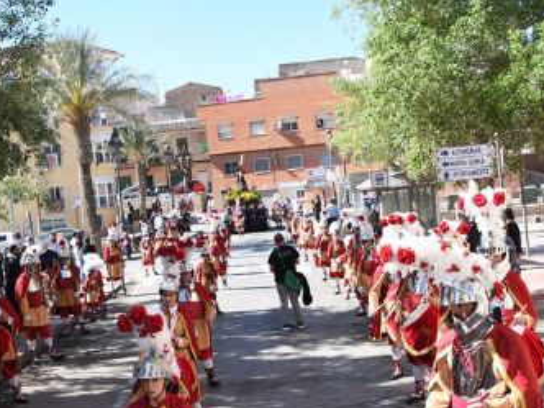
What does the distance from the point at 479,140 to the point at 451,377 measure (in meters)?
16.2

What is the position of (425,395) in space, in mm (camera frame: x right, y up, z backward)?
(1868, -2340, -11060)

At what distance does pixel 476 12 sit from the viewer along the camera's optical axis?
20012 mm

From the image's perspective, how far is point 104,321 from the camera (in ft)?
72.5

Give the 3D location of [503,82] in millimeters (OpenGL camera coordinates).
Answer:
(5026, 2632, -19598)

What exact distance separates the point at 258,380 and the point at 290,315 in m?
5.58

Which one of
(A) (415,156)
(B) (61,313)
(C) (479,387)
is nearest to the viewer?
(C) (479,387)

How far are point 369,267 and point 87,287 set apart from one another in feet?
25.7

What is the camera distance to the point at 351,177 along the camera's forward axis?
51650mm

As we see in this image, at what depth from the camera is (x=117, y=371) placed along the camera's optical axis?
15.1m

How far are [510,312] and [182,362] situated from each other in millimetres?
3278

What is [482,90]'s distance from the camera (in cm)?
2018

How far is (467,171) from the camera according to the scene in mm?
17761

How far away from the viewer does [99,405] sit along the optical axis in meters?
12.5

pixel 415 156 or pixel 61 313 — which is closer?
pixel 61 313

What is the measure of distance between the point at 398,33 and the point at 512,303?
41.5 ft

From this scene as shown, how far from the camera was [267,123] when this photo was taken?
71.0 m

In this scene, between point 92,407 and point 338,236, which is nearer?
point 92,407

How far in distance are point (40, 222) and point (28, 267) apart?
48.9 meters

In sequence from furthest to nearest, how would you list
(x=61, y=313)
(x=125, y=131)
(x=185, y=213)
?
(x=125, y=131)
(x=185, y=213)
(x=61, y=313)

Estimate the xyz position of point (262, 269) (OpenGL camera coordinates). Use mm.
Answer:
(-321, -2301, -31574)

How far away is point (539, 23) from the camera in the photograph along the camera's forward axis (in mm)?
20092

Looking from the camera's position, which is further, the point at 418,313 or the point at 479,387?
the point at 418,313
